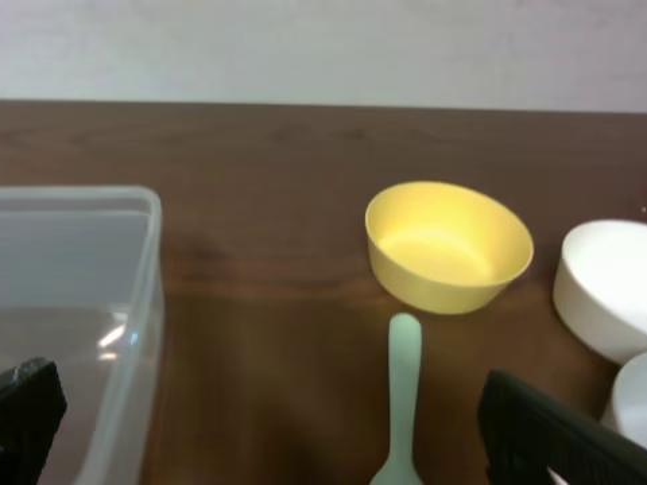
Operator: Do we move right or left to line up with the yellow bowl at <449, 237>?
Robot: The side of the gripper that the yellow bowl at <449, 237> is on is the right.
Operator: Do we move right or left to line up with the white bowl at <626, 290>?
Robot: The side of the gripper that the white bowl at <626, 290> is on is the right.
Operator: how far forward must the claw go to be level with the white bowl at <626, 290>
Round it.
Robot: Measured along the approach axis, the fingertips are short of the white bowl at <626, 290> by 0.22 m.
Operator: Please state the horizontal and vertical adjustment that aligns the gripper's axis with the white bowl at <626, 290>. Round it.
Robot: Aligning the claw with the white bowl at <626, 290> in the gripper's own frame takes 0.28 m to the right and 0.10 m down.
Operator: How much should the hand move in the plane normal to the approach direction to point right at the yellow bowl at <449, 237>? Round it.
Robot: The in-plane displacement from the gripper axis to the yellow bowl at <449, 237> amounts to 0.16 m to the right and 0.08 m down.
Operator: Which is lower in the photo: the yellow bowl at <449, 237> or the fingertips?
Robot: In the photo, the fingertips appear lower than the yellow bowl at <449, 237>.
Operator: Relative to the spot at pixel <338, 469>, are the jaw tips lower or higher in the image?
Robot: The jaw tips are higher in the image.
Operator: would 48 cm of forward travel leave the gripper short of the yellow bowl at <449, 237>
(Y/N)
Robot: N
